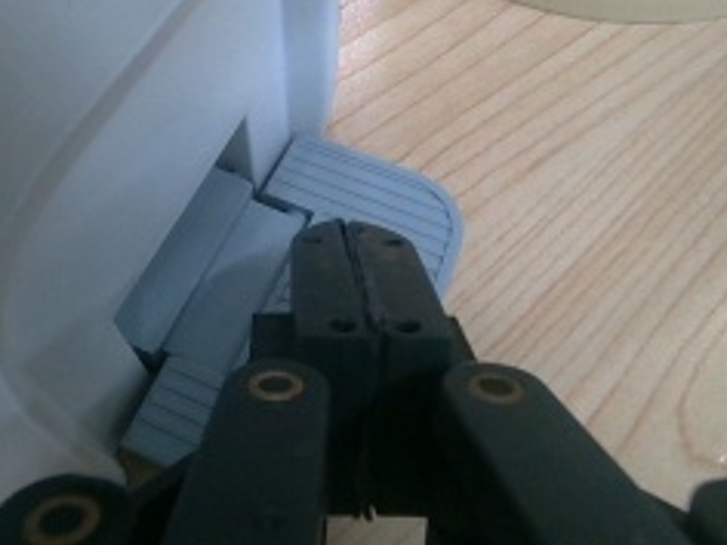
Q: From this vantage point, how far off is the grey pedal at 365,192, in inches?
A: 4.9 in
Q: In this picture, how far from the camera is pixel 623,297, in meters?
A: 0.129 m
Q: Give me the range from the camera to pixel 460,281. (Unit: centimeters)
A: 12.8 cm
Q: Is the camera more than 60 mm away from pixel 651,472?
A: Yep
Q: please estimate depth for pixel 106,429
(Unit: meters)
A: 0.082 m
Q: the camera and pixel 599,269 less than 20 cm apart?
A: Yep
